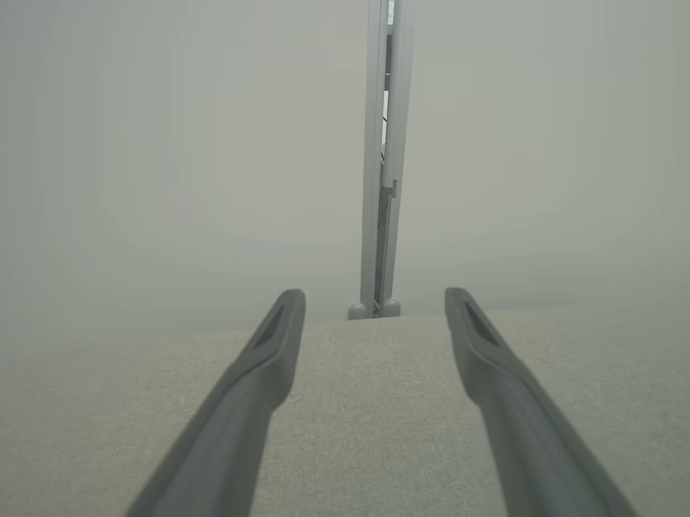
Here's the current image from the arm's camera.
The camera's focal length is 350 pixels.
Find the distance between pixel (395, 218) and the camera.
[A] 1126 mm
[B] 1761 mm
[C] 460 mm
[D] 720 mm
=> [D] 720 mm
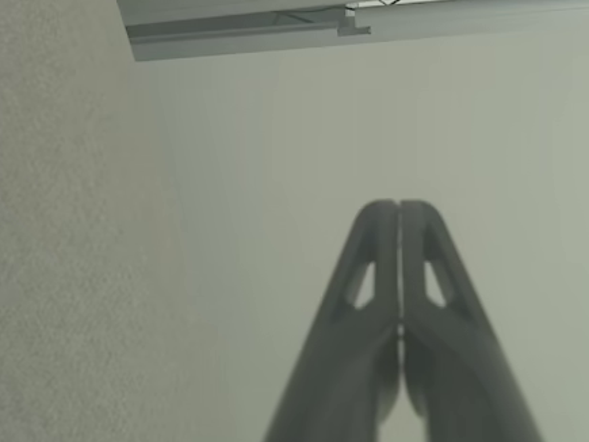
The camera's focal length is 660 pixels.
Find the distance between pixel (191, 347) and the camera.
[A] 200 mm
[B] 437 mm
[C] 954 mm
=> [B] 437 mm
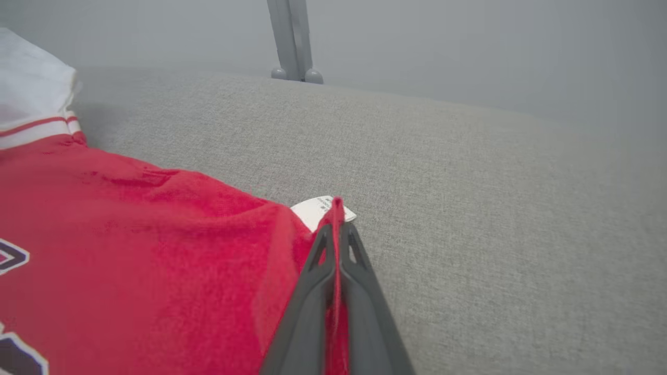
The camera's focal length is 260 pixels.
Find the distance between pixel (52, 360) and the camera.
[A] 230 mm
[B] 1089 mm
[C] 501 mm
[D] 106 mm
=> [D] 106 mm
